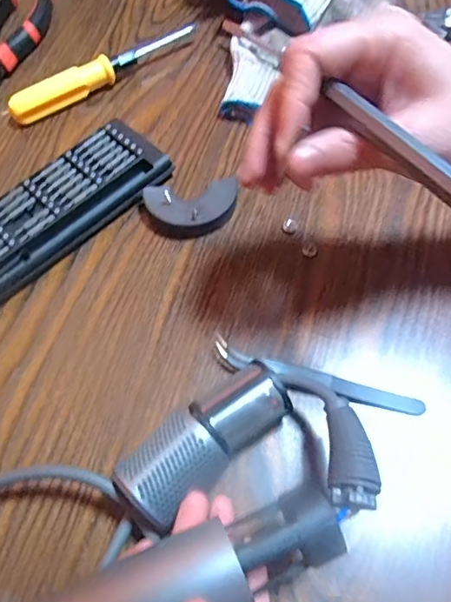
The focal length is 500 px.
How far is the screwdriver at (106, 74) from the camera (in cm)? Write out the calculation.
Edges: (9, 115), (196, 28)
Physical size across the line of sight ≈ 16.0 cm
Size in the image = √((196 - 9)² + (115 - 28)²) = 206 px
Distance from the camera = focal length × physical size / size in the image = 500 × 16.0 / 206 = 38.8 cm
